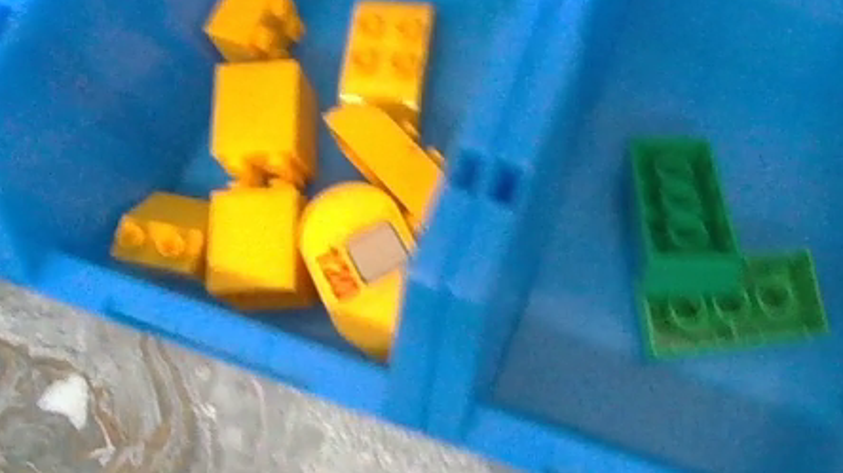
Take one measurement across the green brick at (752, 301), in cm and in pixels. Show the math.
True size ≈ 6.7 cm
Endpoints: (640, 318), (818, 292)
Apparent size = √((818 − 640)² + (318 − 292)²) = 180 px
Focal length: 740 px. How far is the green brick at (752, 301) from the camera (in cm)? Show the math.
Depth = focal length × true size ÷ apparent size = 740 × 6.7 ÷ 180 = 27.5 cm
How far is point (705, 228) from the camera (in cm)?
27.0
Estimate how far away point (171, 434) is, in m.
0.284
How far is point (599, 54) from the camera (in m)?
0.271
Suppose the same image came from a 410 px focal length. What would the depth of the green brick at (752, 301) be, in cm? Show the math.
Depth = focal length × true size ÷ apparent size = 410 × 6.7 ÷ 180 = 15.3 cm
